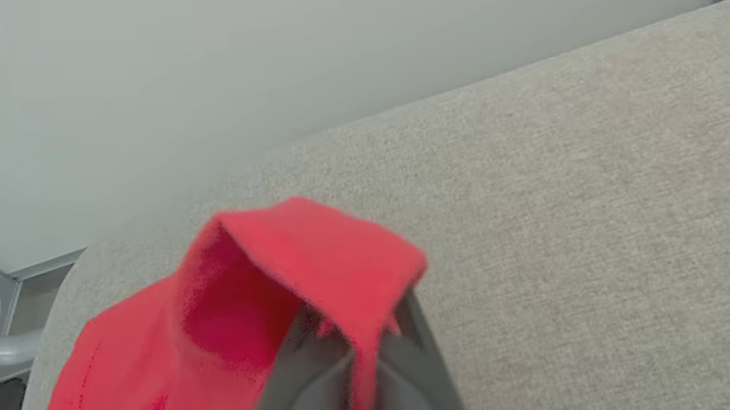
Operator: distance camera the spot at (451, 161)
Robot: Depth: 30.2 centimetres.
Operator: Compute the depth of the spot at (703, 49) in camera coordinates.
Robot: It's about 31.0 centimetres away.
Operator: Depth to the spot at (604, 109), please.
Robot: Depth: 29.6 centimetres.
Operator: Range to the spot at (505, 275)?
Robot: It's roughly 24.6 centimetres from the lens.
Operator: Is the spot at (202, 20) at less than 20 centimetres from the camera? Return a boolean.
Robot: False
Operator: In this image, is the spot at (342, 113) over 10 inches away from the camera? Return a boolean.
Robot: True
